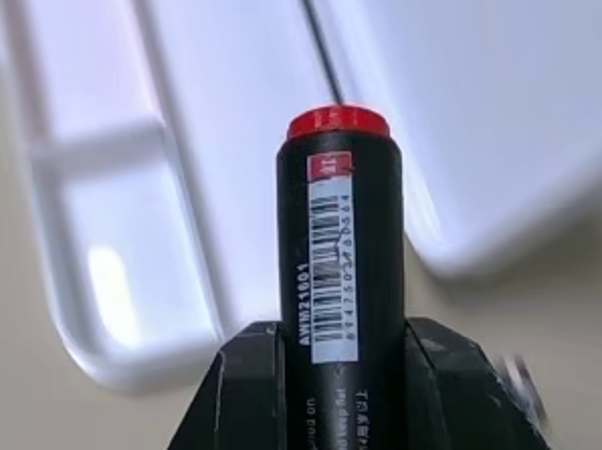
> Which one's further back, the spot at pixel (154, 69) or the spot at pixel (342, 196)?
spot at pixel (154, 69)
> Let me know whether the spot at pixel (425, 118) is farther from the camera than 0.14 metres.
yep
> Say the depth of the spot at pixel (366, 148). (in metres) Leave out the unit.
0.113
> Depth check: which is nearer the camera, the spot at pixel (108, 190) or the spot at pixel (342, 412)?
spot at pixel (342, 412)
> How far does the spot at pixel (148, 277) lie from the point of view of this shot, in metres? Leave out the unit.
0.203
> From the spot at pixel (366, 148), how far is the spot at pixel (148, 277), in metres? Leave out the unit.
0.106
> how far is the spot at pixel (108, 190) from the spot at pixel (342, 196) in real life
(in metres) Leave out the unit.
0.117
